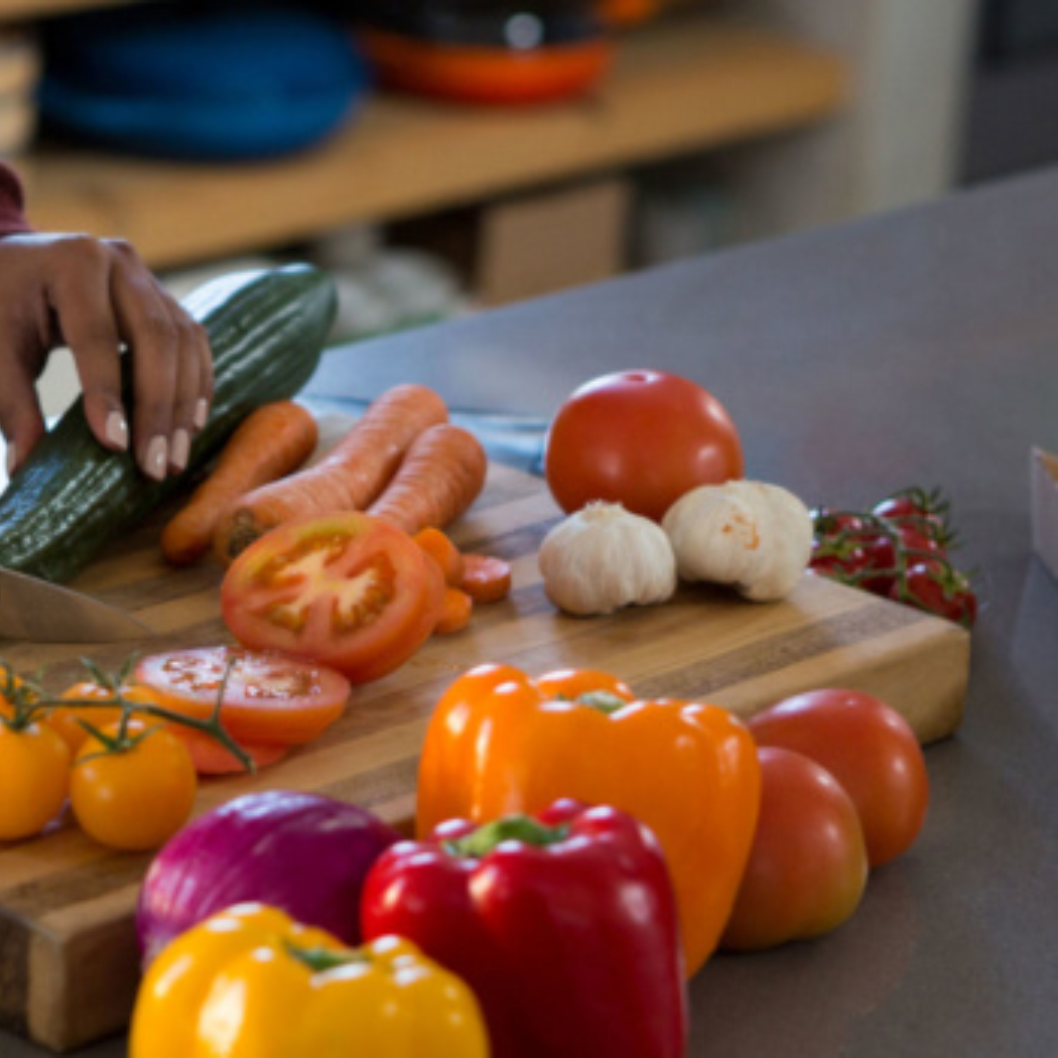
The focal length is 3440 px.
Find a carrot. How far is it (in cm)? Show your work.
Location: (337, 470)
Edges: (216, 551), (442, 400)
Apparent size = √((442 − 216)² + (551 − 400)²) = 272 px
Actual size ≈ 10.9 cm
Depth = focal length × actual size ÷ apparent size = 3440 × 10.9 ÷ 272 = 137.9 cm
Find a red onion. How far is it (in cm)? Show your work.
Location: (264, 866)
Edges: (140, 893), (400, 835)
Apparent size = √((400 − 140)² + (893 − 835)²) = 266 px
Actual size ≈ 7.6 cm
Depth = focal length × actual size ÷ apparent size = 3440 × 7.6 ÷ 266 = 98.3 cm
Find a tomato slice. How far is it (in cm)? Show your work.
Location: (249, 693)
Edges: (134, 672), (343, 711)
Apparent size = √((343 − 134)² + (711 − 672)²) = 213 px
Actual size ≈ 7.0 cm
Depth = focal length × actual size ÷ apparent size = 3440 × 7.0 ÷ 213 = 113.1 cm
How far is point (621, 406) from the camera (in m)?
1.331
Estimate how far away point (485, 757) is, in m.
1.020
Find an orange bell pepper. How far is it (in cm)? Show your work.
Location: (603, 766)
Edges: (436, 708), (751, 832)
Apparent size = √((751 − 436)² + (832 − 708)²) = 339 px
Actual size ≈ 10.0 cm
Depth = focal length × actual size ÷ apparent size = 3440 × 10.0 ÷ 339 = 101.5 cm
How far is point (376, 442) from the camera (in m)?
1.401
